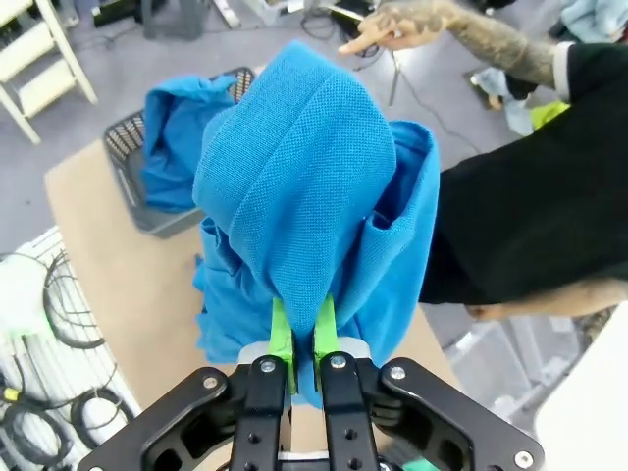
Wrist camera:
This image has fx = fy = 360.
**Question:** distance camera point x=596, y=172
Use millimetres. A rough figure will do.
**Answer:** Approx. 398 mm.

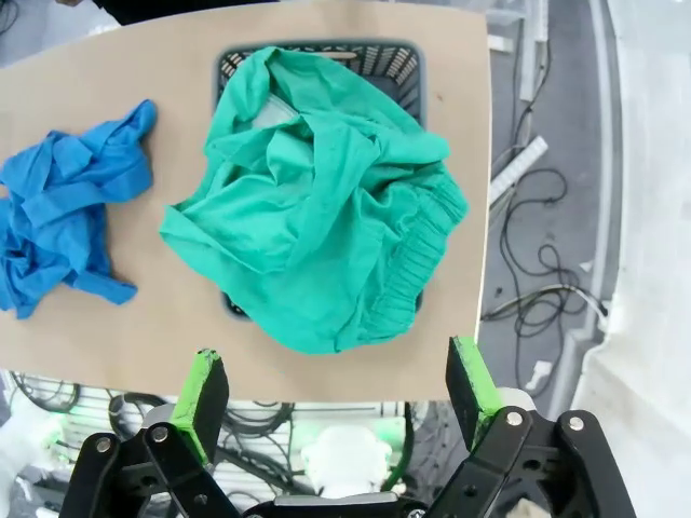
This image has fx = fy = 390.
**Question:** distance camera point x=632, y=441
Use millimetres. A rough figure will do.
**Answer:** Approx. 1075 mm.

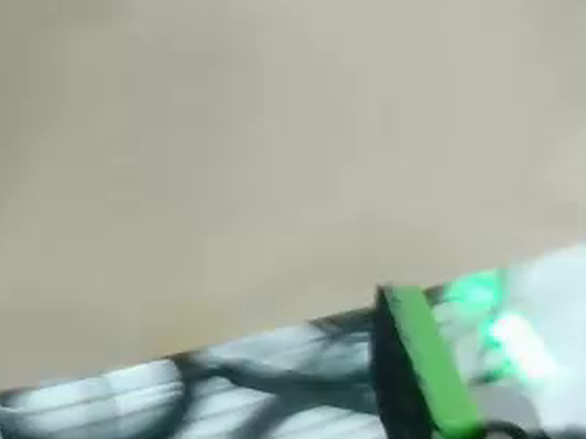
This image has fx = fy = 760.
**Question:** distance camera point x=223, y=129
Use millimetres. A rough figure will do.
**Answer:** Approx. 341 mm.

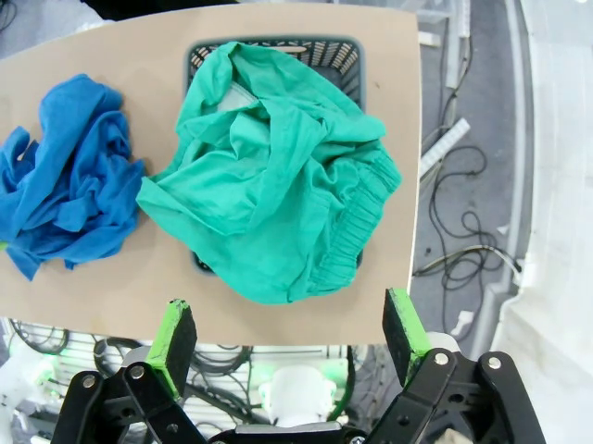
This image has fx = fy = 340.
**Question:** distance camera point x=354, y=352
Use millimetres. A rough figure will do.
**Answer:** Approx. 771 mm.

